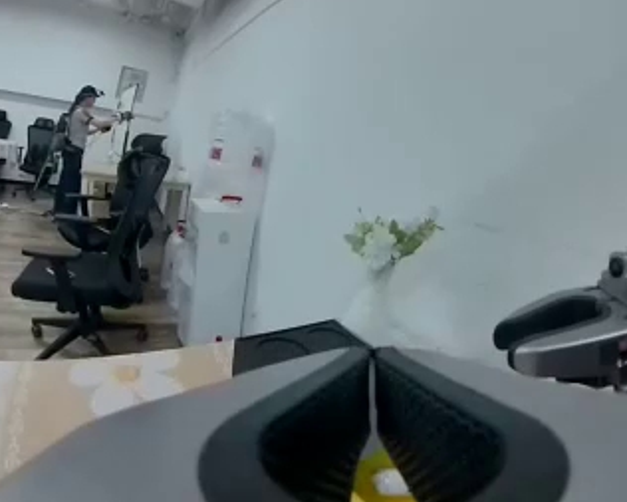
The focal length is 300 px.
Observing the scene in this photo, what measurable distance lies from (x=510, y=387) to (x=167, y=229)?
397.1cm

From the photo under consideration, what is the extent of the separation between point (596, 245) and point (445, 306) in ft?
1.244

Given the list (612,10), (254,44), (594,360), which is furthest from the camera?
(254,44)

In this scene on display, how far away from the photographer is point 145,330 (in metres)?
1.748

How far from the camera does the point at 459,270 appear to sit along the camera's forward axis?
0.679 metres

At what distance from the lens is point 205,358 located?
531 millimetres

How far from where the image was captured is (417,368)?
9.5 centimetres

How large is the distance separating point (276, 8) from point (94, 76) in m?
4.283

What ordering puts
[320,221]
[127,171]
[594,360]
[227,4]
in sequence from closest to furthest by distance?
1. [594,360]
2. [320,221]
3. [127,171]
4. [227,4]

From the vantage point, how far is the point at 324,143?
3.644 ft

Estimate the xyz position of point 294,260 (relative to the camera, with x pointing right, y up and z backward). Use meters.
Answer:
(-0.079, -0.042, -1.267)

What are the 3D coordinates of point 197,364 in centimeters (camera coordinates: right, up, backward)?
(-20.2, -19.7, -51.0)

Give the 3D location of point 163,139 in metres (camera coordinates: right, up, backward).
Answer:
(-1.162, 0.807, -2.105)

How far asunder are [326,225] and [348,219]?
0.118m

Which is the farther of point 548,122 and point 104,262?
point 104,262

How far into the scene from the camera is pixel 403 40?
78.1cm

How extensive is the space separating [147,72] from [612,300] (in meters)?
6.079

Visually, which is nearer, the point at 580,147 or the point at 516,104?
the point at 580,147

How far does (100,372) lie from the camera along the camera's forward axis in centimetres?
42.7

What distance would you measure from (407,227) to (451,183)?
275 millimetres

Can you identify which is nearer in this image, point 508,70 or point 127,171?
point 508,70

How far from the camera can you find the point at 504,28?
1.714 feet

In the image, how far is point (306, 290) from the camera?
3.937 feet
